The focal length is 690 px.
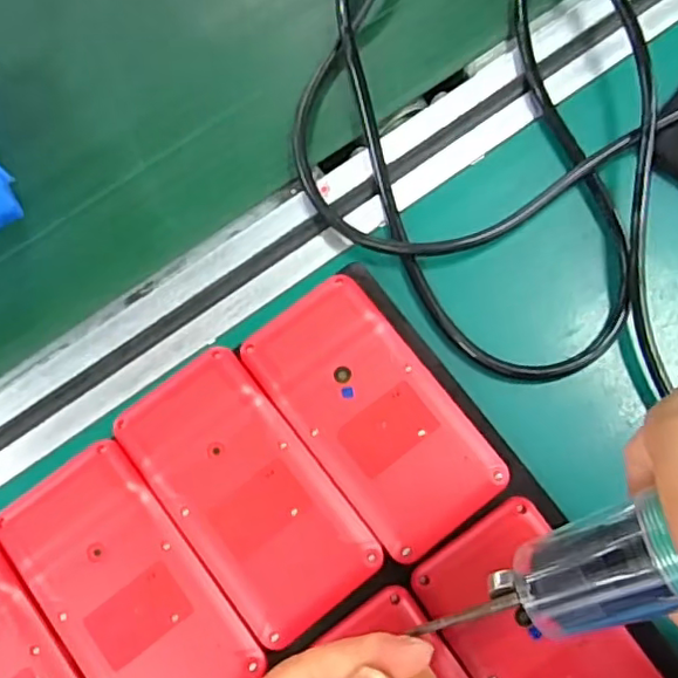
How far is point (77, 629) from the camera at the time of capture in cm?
28.2

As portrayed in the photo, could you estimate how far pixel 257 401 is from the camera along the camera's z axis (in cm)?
30.1

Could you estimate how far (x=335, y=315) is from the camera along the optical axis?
0.310 meters

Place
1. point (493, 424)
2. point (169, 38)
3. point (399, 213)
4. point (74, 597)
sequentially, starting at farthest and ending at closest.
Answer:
point (169, 38), point (399, 213), point (493, 424), point (74, 597)

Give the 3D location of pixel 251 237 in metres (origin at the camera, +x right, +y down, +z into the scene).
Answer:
(-0.043, -0.051, 0.354)

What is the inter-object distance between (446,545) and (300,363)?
0.100m

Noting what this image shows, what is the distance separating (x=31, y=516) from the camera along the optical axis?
29.4 cm

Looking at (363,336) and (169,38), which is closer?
(363,336)

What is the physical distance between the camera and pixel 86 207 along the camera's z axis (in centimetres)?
36.7

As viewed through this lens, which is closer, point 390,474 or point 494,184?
point 390,474

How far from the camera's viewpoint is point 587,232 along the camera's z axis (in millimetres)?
345

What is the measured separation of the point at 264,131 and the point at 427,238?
10.6 centimetres

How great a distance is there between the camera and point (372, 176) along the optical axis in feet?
1.165

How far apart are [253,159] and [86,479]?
0.595ft

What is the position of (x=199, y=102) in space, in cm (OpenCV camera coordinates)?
(-7.4, -12.6, 38.1)

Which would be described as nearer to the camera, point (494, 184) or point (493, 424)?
point (493, 424)

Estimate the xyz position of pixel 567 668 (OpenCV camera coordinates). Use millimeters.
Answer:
(92, 132, 266)

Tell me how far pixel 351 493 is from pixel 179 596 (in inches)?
3.22

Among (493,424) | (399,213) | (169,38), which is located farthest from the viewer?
(169,38)

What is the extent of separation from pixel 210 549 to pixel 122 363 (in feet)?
0.349

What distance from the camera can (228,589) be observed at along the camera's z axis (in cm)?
28.1

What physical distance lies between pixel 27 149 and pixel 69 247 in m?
0.062

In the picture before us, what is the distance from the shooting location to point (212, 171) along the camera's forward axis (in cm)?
36.9
